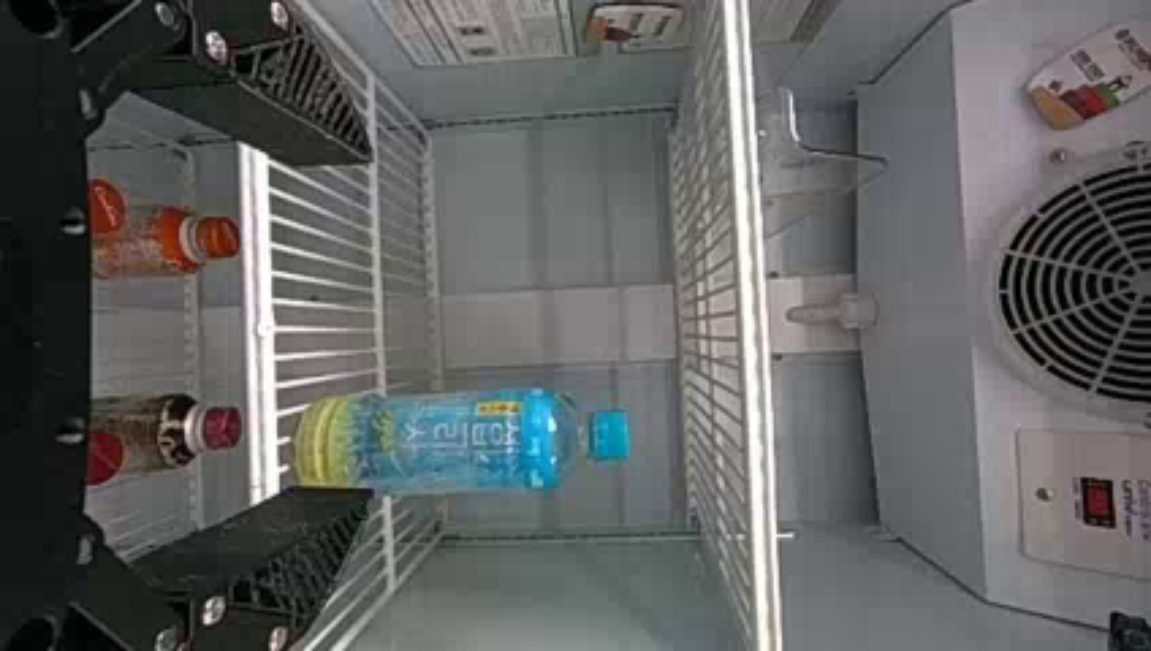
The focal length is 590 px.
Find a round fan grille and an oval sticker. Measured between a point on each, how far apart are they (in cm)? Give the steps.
Round fan grille: pixel (1073, 291), depth ≈ 39.8 cm
Oval sticker: pixel (1092, 74), depth ≈ 39.7 cm
Difference in the image plane ≈ 14.8 cm
Depth difference = 39.8 - 39.7 = 0.1 cm
Distance = sqrt(difference in the image plane^2 + depth difference^2) = sqrt(14.8^2 + 0.1^2) = 14.8 cm
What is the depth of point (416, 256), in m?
0.65
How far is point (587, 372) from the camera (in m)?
0.67
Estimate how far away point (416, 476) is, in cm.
36.0
